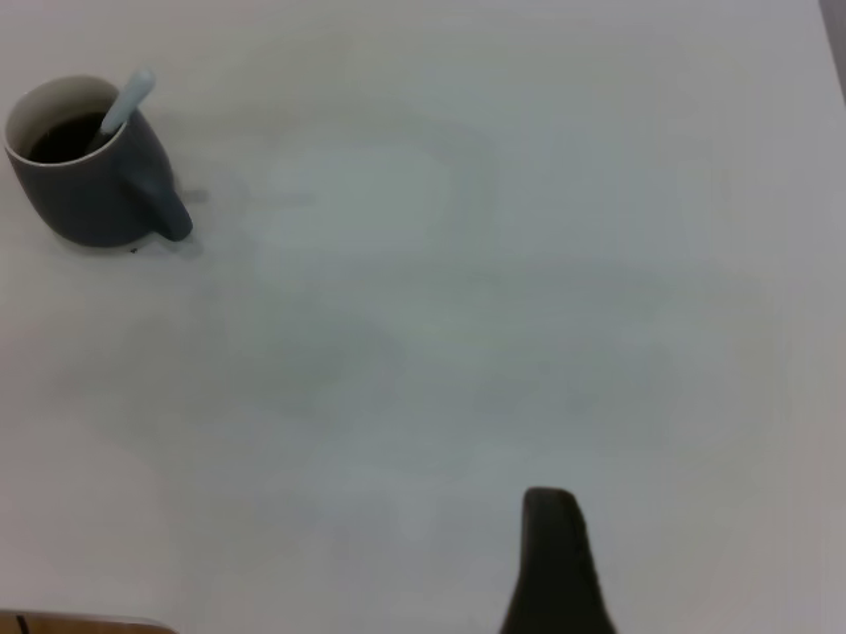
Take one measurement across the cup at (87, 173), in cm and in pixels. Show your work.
Real size ≈ 9.4 cm
Opposite edges: (31, 202), (158, 139)
Size in pixels = √((158 − 31)² + (202 − 139)²) = 142 px
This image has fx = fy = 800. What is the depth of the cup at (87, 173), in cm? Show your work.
Distance = focal length × real size ÷ size in pixels = 800 × 9.4 ÷ 142 = 53.0 cm
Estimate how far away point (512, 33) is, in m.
0.684
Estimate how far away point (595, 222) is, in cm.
58.5
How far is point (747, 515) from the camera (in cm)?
47.8
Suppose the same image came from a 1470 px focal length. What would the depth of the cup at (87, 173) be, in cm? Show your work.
Distance = focal length × real size ÷ size in pixels = 1470 × 9.4 ÷ 142 = 97.3 cm
